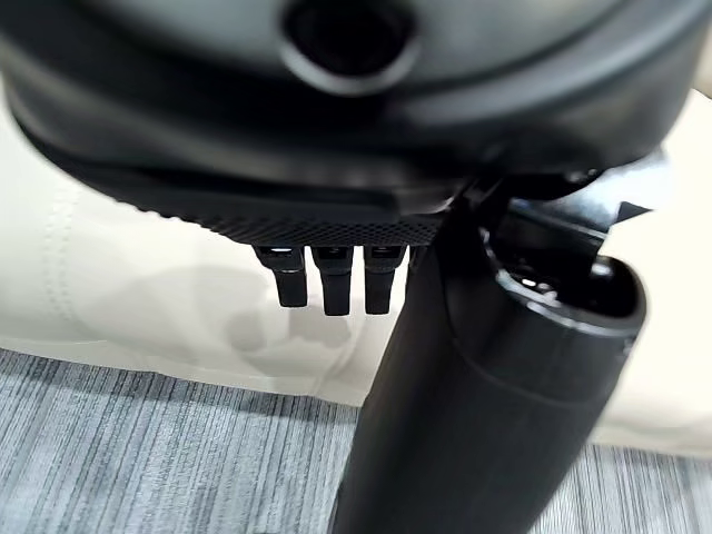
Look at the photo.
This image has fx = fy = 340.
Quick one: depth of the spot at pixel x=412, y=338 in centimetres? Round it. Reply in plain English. The camera is 7 cm from the spot at pixel x=412, y=338.
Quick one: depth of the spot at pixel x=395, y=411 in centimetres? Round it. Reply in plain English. The camera is 7 cm from the spot at pixel x=395, y=411.
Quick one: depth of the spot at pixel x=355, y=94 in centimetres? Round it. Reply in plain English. The camera is 4 cm from the spot at pixel x=355, y=94.
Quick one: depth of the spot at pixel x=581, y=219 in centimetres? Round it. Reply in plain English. The camera is 5 cm from the spot at pixel x=581, y=219.
